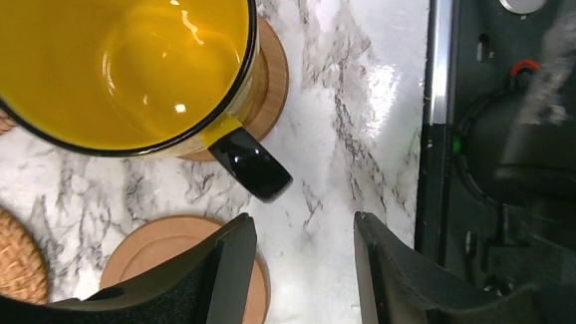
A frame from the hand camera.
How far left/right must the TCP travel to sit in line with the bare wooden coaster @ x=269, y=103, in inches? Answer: 0.8 in left
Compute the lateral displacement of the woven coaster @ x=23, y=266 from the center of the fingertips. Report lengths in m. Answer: 0.150 m left
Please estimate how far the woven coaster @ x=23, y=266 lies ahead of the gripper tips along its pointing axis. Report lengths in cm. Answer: 1.2 cm
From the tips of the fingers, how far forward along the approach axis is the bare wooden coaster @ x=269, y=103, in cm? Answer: 8.4 cm
